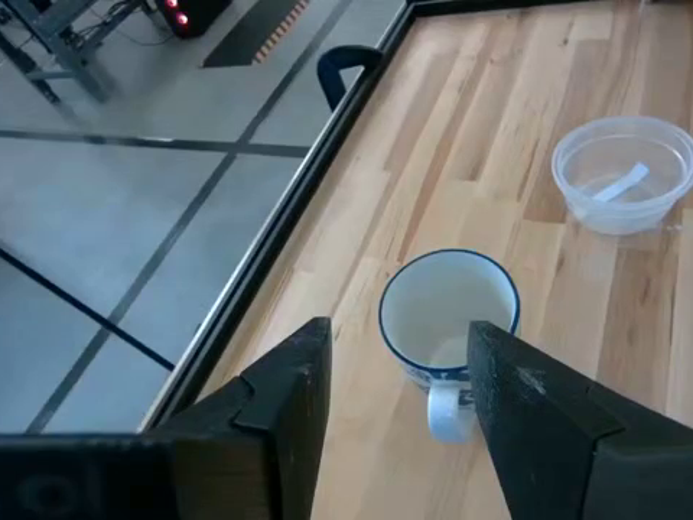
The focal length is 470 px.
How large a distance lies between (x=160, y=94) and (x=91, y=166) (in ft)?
1.929

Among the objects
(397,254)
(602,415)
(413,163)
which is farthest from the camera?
(413,163)

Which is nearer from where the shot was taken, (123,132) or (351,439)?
(351,439)

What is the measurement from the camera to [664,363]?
317mm

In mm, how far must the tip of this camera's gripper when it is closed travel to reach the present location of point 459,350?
275

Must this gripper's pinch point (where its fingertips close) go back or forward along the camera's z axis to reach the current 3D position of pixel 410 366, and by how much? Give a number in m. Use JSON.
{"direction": "forward", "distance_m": 0.162}

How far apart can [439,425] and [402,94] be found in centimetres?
46.6

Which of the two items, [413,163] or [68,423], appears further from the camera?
[68,423]

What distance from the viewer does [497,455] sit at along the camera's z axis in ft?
0.295

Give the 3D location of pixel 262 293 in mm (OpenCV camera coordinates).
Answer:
(-87, 35, 489)

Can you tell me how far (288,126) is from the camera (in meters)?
2.108

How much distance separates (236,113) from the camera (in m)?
2.320

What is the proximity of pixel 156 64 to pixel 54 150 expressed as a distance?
2.700 feet

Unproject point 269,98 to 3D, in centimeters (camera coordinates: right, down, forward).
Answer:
(-37.6, -78.6, 230.3)

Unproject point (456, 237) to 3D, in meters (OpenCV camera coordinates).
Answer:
(0.106, -0.021, 0.445)

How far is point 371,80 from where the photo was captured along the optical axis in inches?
25.48

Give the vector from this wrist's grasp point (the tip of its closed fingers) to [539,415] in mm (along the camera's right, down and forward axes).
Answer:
(16, 5, -36)

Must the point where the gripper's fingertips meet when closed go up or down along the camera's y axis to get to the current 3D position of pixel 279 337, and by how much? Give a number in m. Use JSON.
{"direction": "down", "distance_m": 0.054}

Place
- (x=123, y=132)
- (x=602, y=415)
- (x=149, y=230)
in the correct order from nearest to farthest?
(x=602, y=415), (x=149, y=230), (x=123, y=132)

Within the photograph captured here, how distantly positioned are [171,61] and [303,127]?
1.430m

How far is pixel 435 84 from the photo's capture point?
1.973ft

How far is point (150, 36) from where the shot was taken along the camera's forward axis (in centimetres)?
330.8

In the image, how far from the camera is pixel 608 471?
56mm

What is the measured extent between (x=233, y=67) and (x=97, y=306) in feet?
5.073

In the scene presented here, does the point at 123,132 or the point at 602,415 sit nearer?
the point at 602,415

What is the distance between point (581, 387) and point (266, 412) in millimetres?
48

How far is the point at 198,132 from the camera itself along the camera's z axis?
232.6 cm
